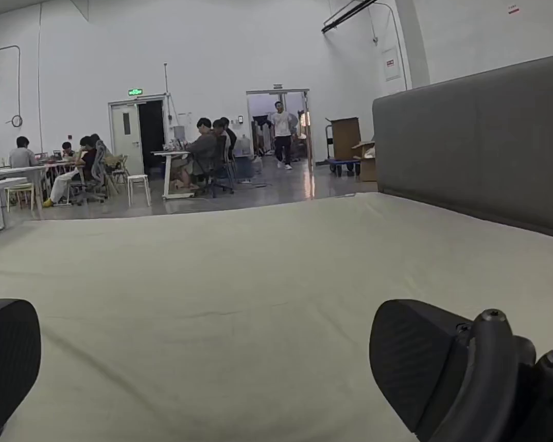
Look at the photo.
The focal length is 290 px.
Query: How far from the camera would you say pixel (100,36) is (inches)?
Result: approx. 208.3 inches
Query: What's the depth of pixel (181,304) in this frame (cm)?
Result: approx. 59.4 centimeters
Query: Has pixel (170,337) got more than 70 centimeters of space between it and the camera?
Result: no
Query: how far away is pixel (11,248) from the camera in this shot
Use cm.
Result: approx. 79.0 centimeters
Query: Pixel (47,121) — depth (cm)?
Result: approx. 538.0 centimeters
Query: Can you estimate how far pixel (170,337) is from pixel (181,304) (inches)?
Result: approx. 4.6 inches
